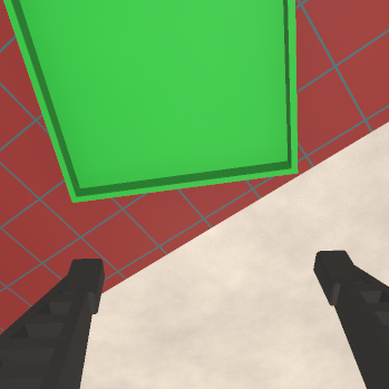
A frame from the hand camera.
- At what distance from the camera does the spot at (158, 95) appear? In m, please. Digits only.
= 0.214
- The spot at (174, 158) to the tray at (156, 51), how far? In m, please. Digits only.
= 0.059
- camera to the tray at (156, 51) distance pls
In m, please. Digits only.
= 0.203
- what depth is the spot at (289, 330) at
In m, please. Digits only.
= 0.309
- Tell me how far into the scene the spot at (236, 295) sits, measured from the camera. In m, please. Digits only.
= 0.291
- please estimate depth for the spot at (174, 158)
In m, please. Digits only.
= 0.232
- Depth estimate for the spot at (40, 166), please. In m, please. Digits only.
= 0.237
- For this image, determine the depth of the spot at (97, 248). In m, please. Digits only.
= 0.268
